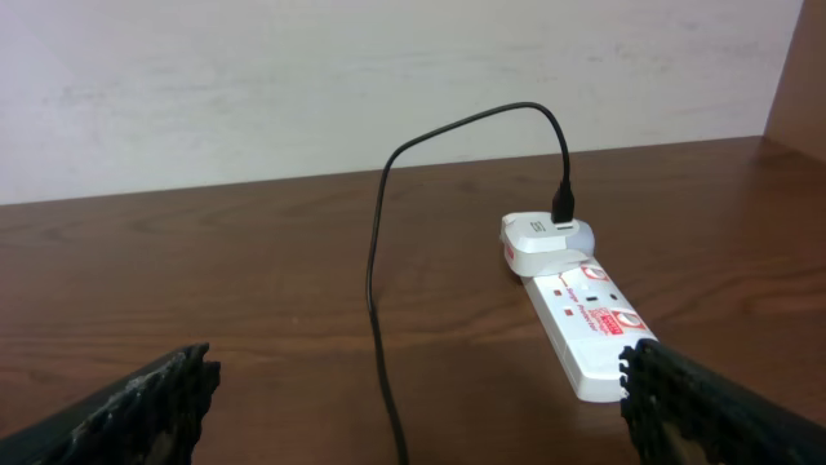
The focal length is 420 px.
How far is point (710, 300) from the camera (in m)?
0.327
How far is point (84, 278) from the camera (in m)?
0.452
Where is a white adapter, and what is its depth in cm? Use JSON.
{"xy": [591, 322], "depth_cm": 28.8}
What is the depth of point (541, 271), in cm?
33.8
